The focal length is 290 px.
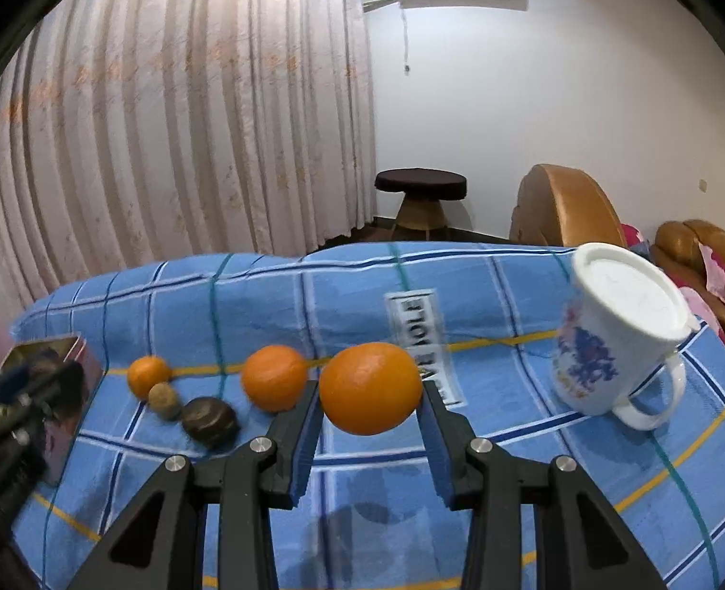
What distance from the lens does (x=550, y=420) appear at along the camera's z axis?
158 mm

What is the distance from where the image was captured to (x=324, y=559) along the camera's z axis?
0.099 m

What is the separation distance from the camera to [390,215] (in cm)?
244.2

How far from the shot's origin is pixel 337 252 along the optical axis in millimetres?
246

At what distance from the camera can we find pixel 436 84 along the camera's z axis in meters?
1.754

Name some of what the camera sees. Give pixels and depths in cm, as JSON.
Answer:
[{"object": "smooth dark round fruit", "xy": [210, 420], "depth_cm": 14.8}, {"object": "large smooth orange fruit", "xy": [371, 388], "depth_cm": 9.9}, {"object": "small tan ball", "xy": [165, 399], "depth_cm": 16.6}]

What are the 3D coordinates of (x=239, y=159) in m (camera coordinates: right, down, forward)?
(-0.557, -0.622, 1.148)

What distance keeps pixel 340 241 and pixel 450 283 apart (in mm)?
1959

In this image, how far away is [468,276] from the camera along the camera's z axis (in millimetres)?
221

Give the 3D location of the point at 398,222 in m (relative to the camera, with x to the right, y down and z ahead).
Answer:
(0.243, -0.489, 1.934)

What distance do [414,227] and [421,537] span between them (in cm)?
187.3

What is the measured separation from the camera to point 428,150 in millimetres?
2056

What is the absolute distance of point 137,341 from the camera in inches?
8.42

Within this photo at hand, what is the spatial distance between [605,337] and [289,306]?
8.33 inches

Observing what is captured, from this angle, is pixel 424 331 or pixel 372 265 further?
pixel 372 265

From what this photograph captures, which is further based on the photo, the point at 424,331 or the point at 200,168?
the point at 200,168

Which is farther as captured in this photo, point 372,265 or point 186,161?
point 186,161
